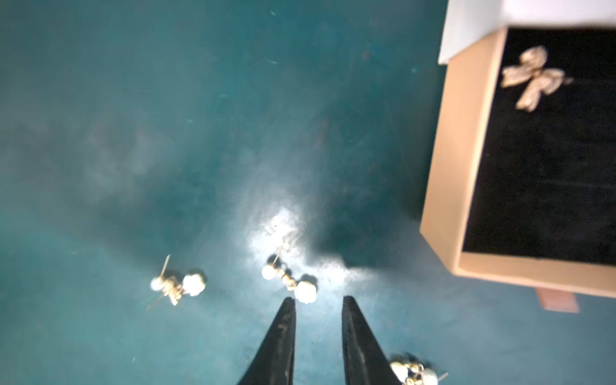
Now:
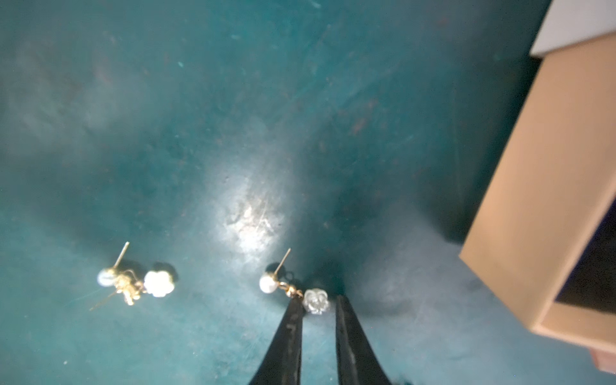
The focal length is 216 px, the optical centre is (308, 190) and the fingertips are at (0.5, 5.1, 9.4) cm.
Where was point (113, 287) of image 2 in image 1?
[161, 292]
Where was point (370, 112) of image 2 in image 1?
[326, 128]
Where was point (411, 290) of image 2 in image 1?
[391, 266]
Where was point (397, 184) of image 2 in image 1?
[359, 180]
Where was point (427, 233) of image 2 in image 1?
[392, 215]
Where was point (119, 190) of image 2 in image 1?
[159, 217]
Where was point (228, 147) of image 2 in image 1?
[230, 173]
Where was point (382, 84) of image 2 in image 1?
[331, 107]
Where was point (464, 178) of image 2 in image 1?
[411, 167]
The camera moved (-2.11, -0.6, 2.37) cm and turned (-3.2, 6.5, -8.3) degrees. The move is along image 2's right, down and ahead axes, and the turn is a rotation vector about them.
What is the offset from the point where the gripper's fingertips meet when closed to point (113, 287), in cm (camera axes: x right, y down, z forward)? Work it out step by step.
Match in image 1: (161, 292)
Lens distortion: small, but non-square pixels can throw off triangulation
Estimated depth ~ 10.6 cm
Right of the camera ~ -9.6 cm
Down from the camera ~ 4.5 cm
From the fingertips = (right, down, depth) - fingertips = (-9.6, 4.5, 10.6) - (0.5, 5.1, 9.4) = (-10.1, -0.6, 1.2) cm
Between the fingers? no
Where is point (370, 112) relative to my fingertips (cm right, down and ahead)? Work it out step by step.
Match in image 1: (326, 128)
Lens distortion: small
Corrected for the turn = (326, 128) rotated by (3.2, -6.5, 8.3) degrees = (311, 117)
Parallax in x = 311 - 370 = -59 px
Pixels from centre = 311 - 308 = 3 px
Depth = (focal length * move right - pixels from centre * move ahead) / parallax = (216 * (-2.11) - 3 * 2.37) / (-59) = (-455.76 - 7.11) / (-59) = -462.87 / (-59) = 7.8 cm
Right of the camera = (x - centre x) * depth / focal length = (370 - 308) * 7.8 / 216 = 2.2 cm
Down from the camera = (y - centre y) * depth / focal length = (112 - 190) * 7.8 / 216 = -2.8 cm
From the fingertips = (right, down, depth) - fingertips = (2.2, -2.8, 7.8) - (0.5, 5.1, 9.4) = (1.7, -7.9, -1.6) cm
Between the fingers? no
